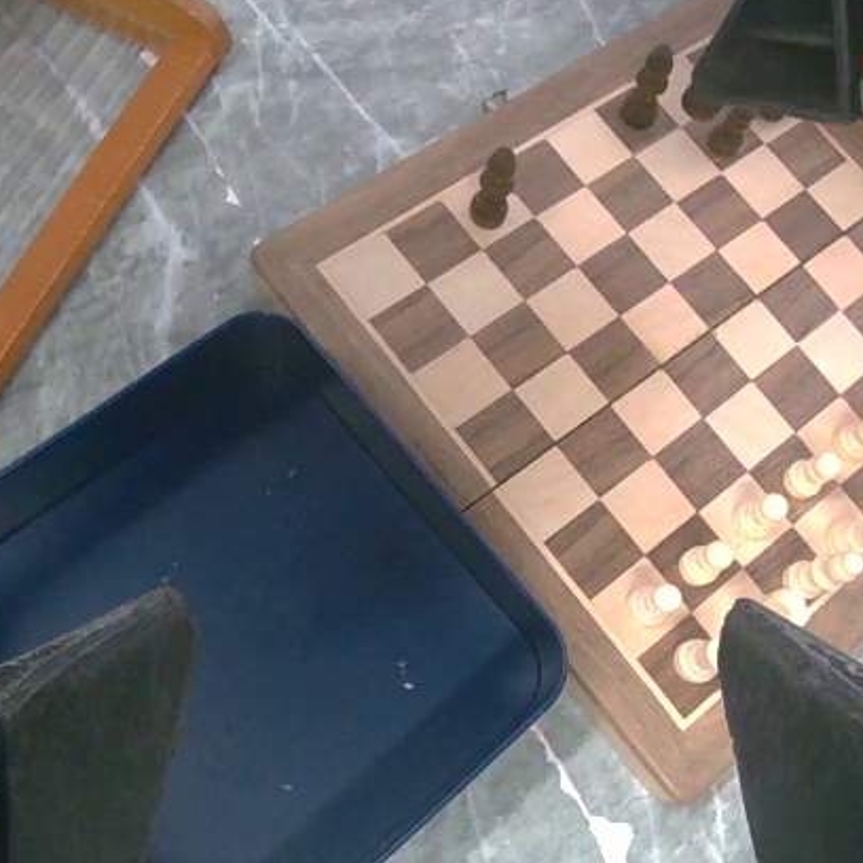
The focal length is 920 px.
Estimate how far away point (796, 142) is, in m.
0.445
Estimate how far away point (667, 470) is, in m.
0.387
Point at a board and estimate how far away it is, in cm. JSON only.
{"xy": [614, 352], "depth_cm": 39.8}
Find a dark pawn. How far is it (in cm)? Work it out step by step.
Pixel: (502, 166)
Edge pixels: (482, 224), (511, 149)
Size in pixels = √((511 − 482)² + (224 − 149)²) = 80 px
Physical size ≈ 3.4 cm
Depth = focal length × physical size / size in pixels = 920 × 3.4 / 80 = 39.1 cm
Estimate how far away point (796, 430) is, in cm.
40.3
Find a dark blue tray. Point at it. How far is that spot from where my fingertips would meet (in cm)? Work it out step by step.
Where the fingertips would meet: pixel (452, 608), depth ≈ 14.9 cm
Dark blue tray: pixel (233, 485), depth ≈ 37.8 cm
Ahead = object depth − fingertip depth = 37.8 − 14.9 = 22.9 cm
Right of the fingertips ≈ -10.0 cm
Down from the fingertips ≈ -2.4 cm
Total distance = √(ahead² + right² + down²) = √(22.9² + (-10.0)² + (-2.4)²) = 25.1 cm
